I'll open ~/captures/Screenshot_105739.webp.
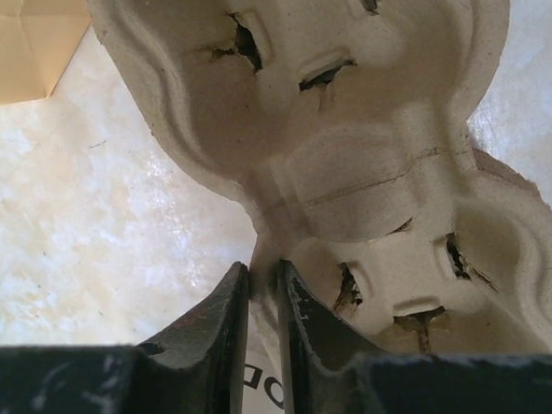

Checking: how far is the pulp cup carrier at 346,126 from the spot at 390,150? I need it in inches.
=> 0.7 in
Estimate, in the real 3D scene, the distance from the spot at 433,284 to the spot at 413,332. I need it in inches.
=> 0.9 in
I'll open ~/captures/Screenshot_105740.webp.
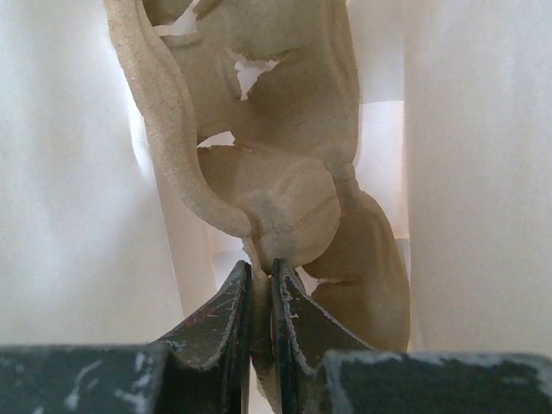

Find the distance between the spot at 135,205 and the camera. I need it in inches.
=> 9.1 in
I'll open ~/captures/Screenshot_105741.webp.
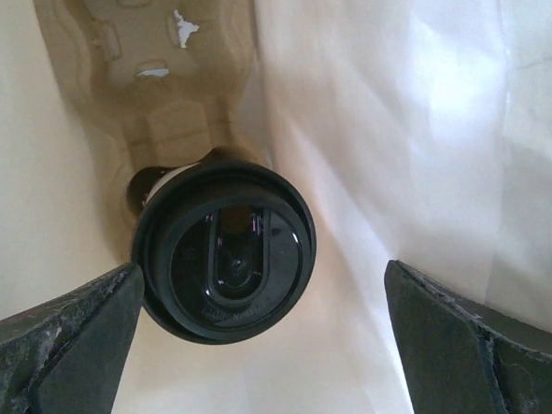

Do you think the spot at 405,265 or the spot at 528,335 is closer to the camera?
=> The spot at 528,335
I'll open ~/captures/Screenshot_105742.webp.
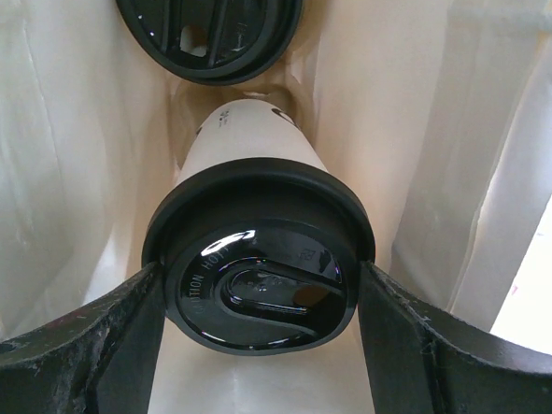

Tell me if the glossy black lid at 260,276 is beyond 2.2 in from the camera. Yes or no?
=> Yes
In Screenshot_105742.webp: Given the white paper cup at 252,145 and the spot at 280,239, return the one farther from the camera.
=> The white paper cup at 252,145
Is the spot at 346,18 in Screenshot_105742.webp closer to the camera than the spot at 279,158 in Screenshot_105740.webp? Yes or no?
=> No
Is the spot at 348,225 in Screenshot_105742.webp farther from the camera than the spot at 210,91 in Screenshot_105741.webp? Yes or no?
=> No
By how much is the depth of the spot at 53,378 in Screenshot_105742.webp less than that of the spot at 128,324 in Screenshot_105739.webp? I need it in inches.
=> 8.2 in
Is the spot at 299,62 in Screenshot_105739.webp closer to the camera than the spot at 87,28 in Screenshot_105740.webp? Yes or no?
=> Yes
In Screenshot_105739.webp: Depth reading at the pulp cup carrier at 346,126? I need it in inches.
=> 5.2 in
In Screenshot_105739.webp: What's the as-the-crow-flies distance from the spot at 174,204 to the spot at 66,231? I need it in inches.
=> 3.2 in
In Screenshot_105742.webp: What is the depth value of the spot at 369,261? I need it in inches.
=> 5.5 in
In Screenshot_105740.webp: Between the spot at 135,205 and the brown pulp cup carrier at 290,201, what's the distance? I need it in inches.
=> 4.8 in
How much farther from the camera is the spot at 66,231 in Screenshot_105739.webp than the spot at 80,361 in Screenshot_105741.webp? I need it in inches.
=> 6.1 in
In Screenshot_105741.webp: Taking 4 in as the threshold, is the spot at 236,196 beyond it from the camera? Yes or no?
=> Yes
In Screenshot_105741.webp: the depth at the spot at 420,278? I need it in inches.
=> 4.9 in
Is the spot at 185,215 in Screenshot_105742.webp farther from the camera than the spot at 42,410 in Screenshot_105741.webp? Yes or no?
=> Yes
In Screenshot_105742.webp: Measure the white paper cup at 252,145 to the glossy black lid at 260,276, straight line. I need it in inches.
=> 1.9 in
